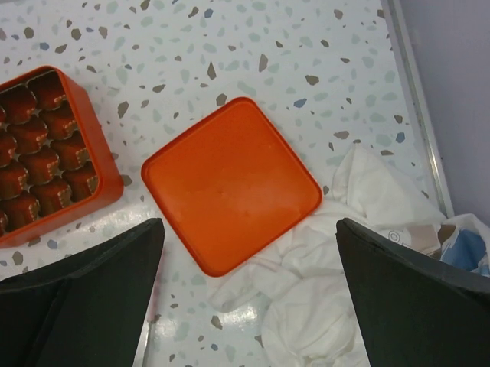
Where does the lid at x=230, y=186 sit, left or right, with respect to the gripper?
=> It's left for the lid at x=230, y=186.
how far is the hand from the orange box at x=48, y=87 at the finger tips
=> Distance is 37.8 cm.
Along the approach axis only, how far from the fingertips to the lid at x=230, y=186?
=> About 17.9 cm along the axis.
